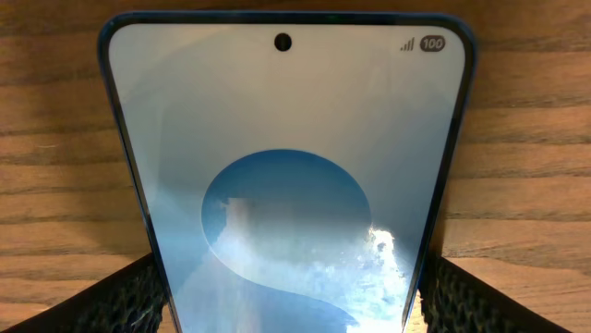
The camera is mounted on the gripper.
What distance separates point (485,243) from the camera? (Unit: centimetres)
Depth: 9.0 cm.
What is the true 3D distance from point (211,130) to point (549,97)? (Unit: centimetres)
approx 8.1 cm
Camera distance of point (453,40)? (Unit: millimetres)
Depth: 63 mm.
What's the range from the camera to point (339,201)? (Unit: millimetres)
It's 79 mm away.
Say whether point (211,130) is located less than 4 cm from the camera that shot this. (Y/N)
N
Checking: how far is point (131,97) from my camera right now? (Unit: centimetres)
6.9 cm from the camera.
